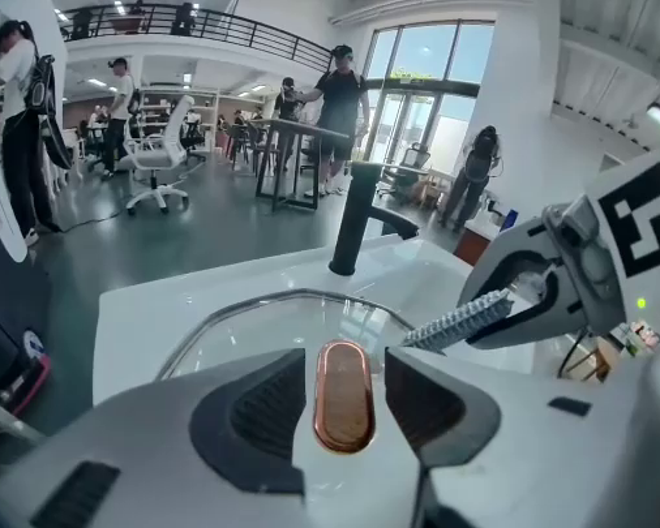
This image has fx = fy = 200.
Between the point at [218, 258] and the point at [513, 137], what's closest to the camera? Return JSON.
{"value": "point at [218, 258]"}
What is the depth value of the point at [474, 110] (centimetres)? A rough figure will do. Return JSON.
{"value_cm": 220}
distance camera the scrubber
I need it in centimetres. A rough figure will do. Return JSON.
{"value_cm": 11}
